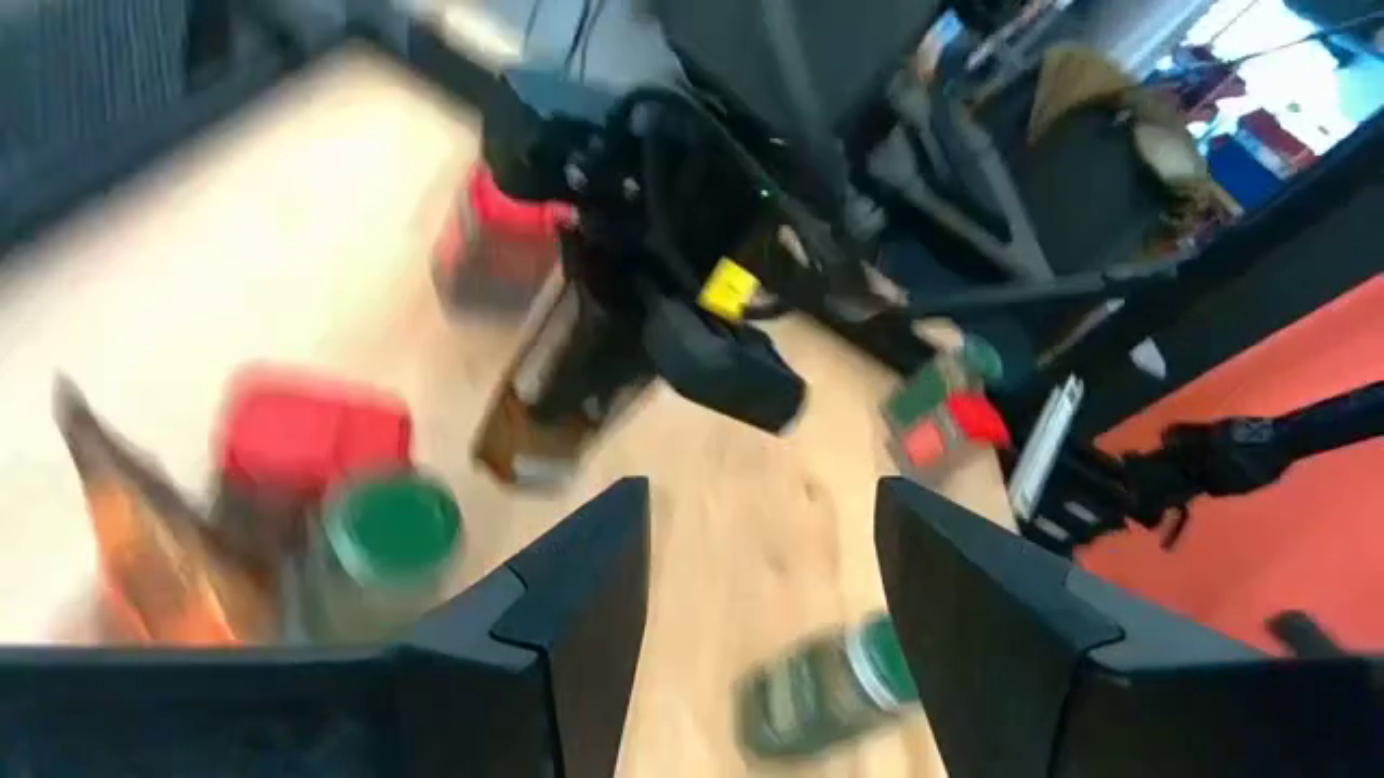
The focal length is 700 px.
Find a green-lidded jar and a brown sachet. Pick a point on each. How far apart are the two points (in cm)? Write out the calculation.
Green-lidded jar: at (386, 543), depth ≈ 22.3 cm
Brown sachet: at (189, 597), depth ≈ 21.5 cm
Difference across the image ≈ 6.0 cm
Depth difference = 22.3 - 21.5 = 0.8 cm
Distance = √(difference across the image² + depth difference²) = √(6.0² + 0.8²) = 6.1 cm
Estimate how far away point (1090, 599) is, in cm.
6.6
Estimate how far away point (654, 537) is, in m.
0.427
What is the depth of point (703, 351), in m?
0.213
